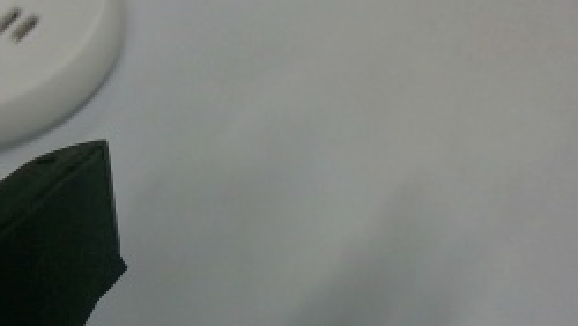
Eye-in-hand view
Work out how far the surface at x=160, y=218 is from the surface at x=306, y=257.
5.9 cm
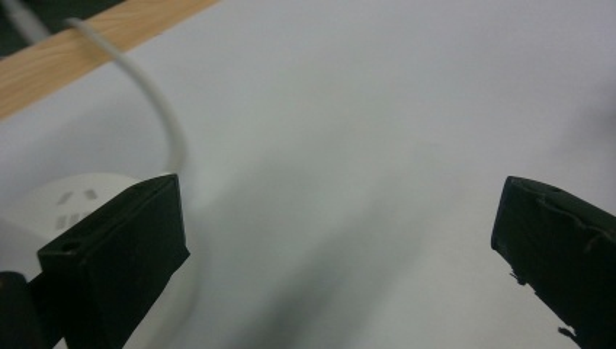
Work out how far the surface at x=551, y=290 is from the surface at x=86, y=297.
9.7 cm
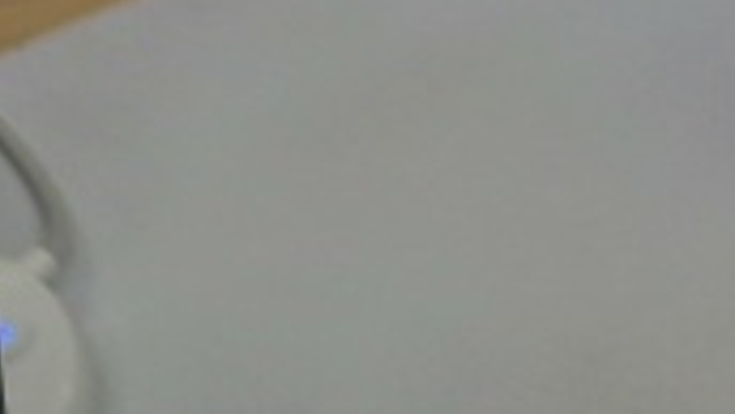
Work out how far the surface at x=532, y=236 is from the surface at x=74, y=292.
15.7 cm
